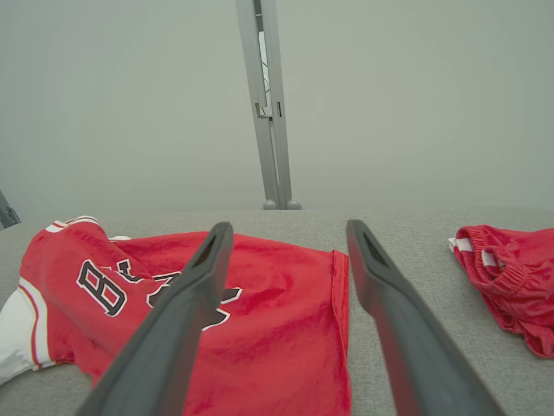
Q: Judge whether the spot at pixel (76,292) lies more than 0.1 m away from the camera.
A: yes
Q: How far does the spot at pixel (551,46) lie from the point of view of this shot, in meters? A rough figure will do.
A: 0.53 m
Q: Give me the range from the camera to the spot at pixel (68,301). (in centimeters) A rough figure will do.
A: 27 cm
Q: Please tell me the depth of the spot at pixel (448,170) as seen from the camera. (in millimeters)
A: 676 mm
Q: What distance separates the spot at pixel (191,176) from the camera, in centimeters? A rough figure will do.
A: 82 cm
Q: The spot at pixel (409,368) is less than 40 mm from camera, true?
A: no
